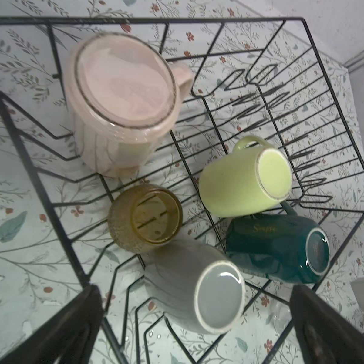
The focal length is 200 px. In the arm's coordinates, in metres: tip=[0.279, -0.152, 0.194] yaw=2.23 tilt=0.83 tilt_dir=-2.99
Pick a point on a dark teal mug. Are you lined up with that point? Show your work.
Dark teal mug: at (274, 249)
Spot straight below the gripper: (124, 256)
Error right in the image ≈ 0.143 m
Error up in the image ≈ 0.010 m
Image right, in the arm's axes = (cos(yaw), sin(yaw)) = (cos(2.23), sin(2.23)) = (-0.612, 0.790)
Image up, in the arm's axes = (-sin(yaw), cos(yaw)) = (-0.790, -0.612)
Move = error right * image right + error up * image up = 0.143 * (-0.612, 0.790) + 0.010 * (-0.790, -0.612) = (-0.095, 0.107) m
New position = tip + move = (0.279, -0.152) + (-0.095, 0.107) = (0.184, -0.045) m
Length of the move = sqrt((-0.095)^2 + 0.107^2) = 0.143 m
Lined up (within 0.02 m)? 0.143 >= 0.02, so no
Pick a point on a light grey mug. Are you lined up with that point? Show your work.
Light grey mug: at (198, 293)
Spot straight below the gripper: (124, 256)
Error right in the image ≈ 0.036 m
Error up in the image ≈ -0.016 m
Image right, in the arm's axes = (cos(yaw), sin(yaw)) = (cos(2.23), sin(2.23)) = (-0.612, 0.790)
Image up, in the arm's axes = (-sin(yaw), cos(yaw)) = (-0.790, -0.612)
Move = error right * image right + error up * image up = 0.036 * (-0.612, 0.790) + (-0.016) * (-0.790, -0.612) = (-0.009, 0.038) m
New position = tip + move = (0.279, -0.152) + (-0.009, 0.038) = (0.270, -0.114) m
Length of the move = sqrt((-0.009)^2 + 0.038^2) = 0.039 m
Lined up (within 0.02 m)? 0.039 >= 0.02, so no
